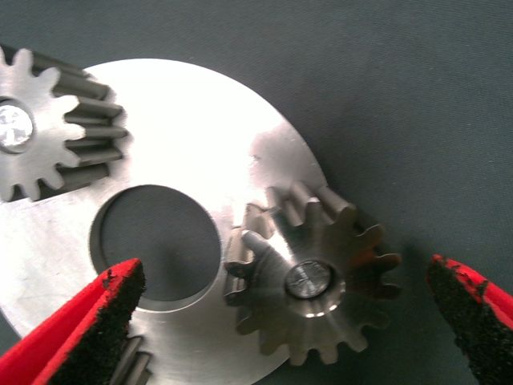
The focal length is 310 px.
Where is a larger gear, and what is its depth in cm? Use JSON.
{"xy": [303, 282], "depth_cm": 9.3}
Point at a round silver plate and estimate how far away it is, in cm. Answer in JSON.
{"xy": [205, 139], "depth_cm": 11.1}
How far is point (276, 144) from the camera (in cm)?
11.2
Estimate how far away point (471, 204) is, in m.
0.123
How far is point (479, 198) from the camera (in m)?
0.122
